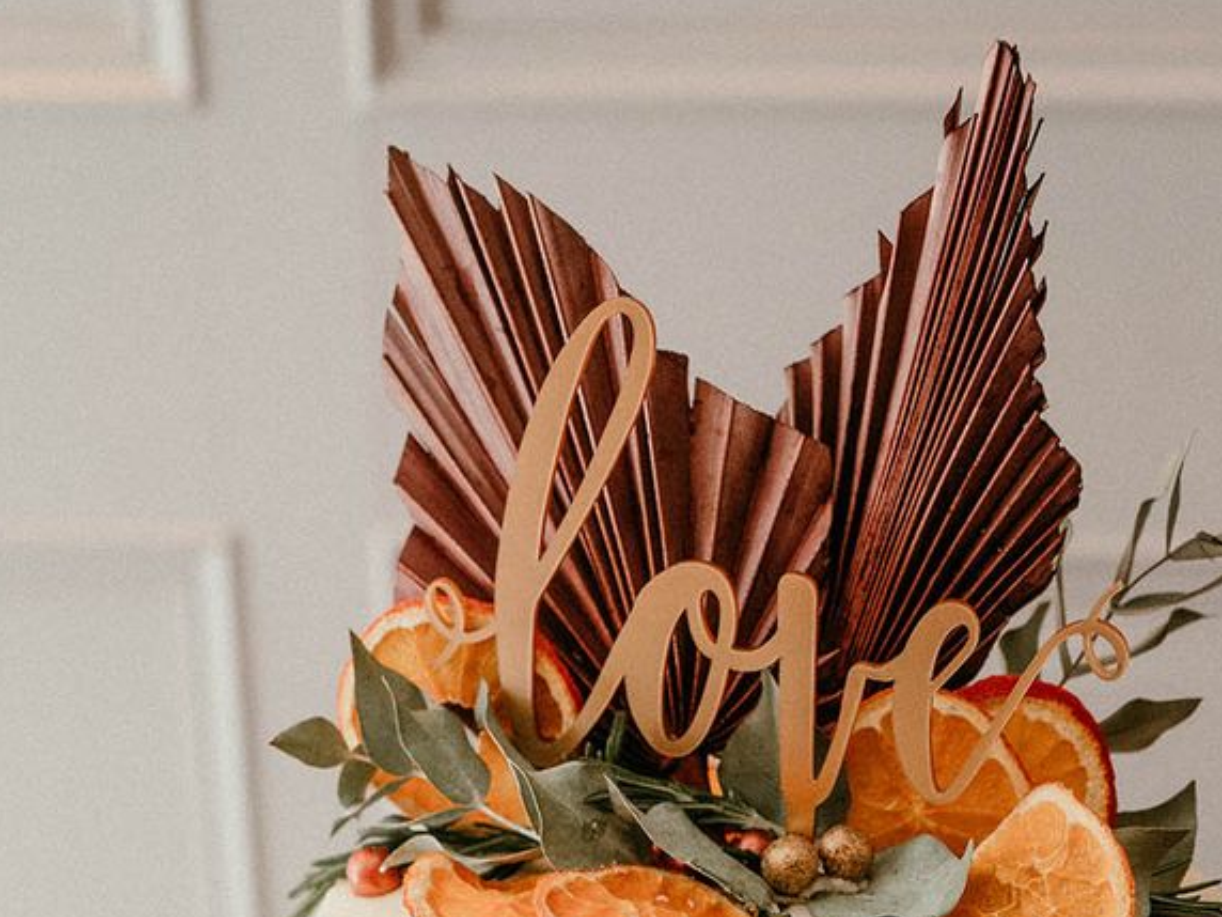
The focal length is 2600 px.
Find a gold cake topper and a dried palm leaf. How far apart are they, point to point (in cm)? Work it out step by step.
Gold cake topper: at (714, 616), depth: about 63.0 cm
Dried palm leaf: at (941, 398), depth: about 60.4 cm
Gap in the image plane: about 7.3 cm
Depth gap = 63.0 - 60.4 = 2.6 cm
Distance = sqrt(gap in the image plane^2 + depth gap^2) = sqrt(7.3^2 + 2.6^2) = 7.7 cm
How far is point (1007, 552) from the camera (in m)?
0.620
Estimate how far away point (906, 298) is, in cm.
60.1
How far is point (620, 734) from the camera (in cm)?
63.3
